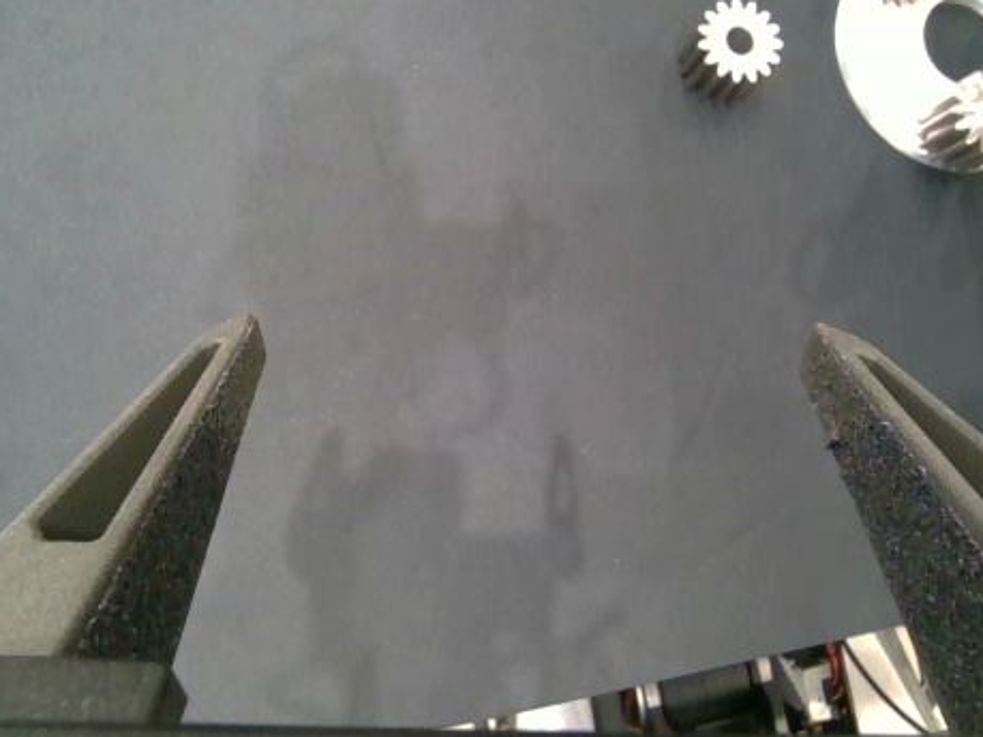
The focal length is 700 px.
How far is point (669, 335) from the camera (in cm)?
34.5
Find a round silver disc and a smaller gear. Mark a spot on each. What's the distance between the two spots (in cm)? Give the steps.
Round silver disc: pixel (900, 86), depth ~ 36.9 cm
Smaller gear: pixel (729, 54), depth ~ 33.6 cm
Gap in the image plane ~ 10.4 cm
Depth gap = 36.9 - 33.6 = 3.3 cm
Distance = sqrt(gap in the image plane**2 + depth gap**2) = sqrt(10.4**2 + 3.3**2) = 10.9 cm
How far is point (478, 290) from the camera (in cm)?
33.7
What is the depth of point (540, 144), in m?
0.348
